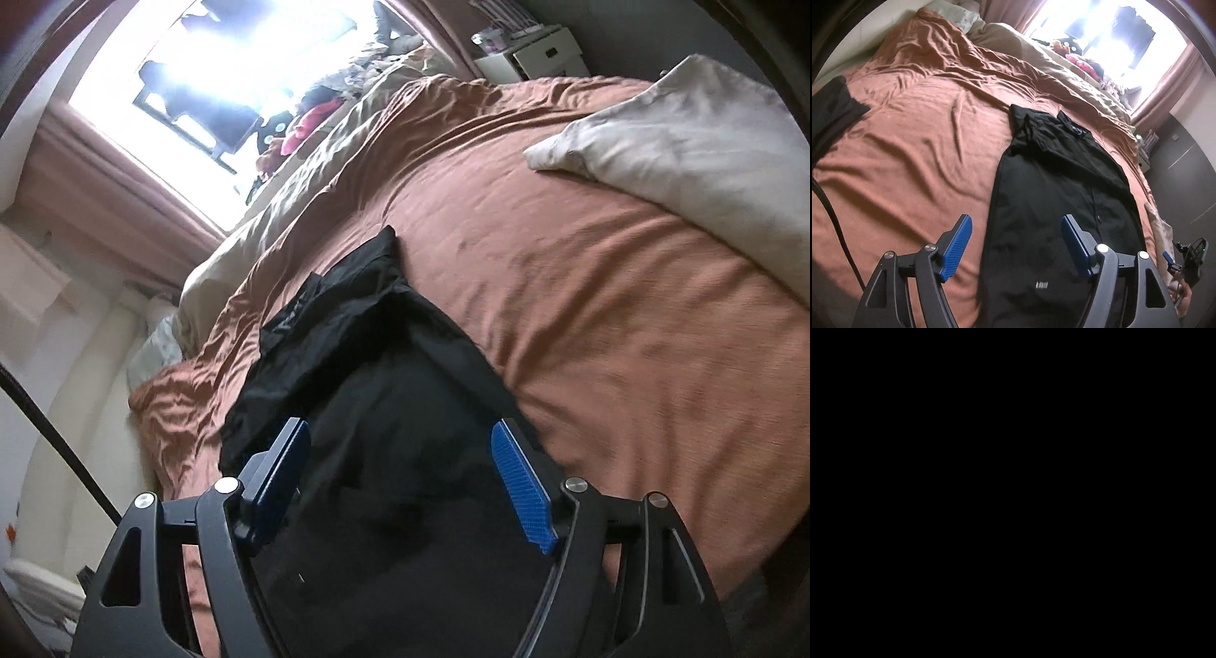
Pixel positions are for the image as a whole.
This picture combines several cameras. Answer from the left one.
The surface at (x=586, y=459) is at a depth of 165 mm.
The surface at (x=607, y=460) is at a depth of 155 mm.
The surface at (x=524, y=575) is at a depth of 133 mm.
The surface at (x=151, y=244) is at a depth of 1332 mm.
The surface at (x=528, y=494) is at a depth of 78 mm.
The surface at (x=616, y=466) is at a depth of 149 mm.
